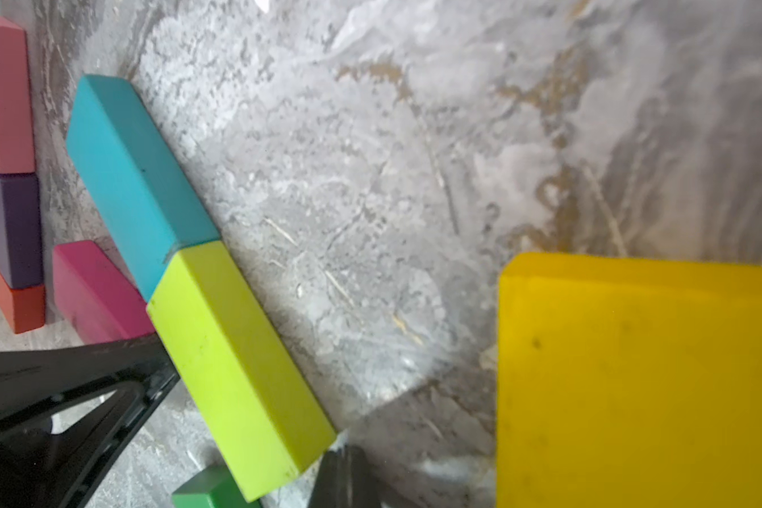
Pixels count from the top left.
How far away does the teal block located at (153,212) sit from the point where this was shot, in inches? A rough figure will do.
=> Around 4 in
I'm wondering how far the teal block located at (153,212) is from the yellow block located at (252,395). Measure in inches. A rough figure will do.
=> Around 2 in
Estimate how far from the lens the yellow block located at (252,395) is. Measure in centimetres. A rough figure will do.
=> Around 9 cm
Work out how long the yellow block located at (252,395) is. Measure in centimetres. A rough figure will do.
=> Around 6 cm
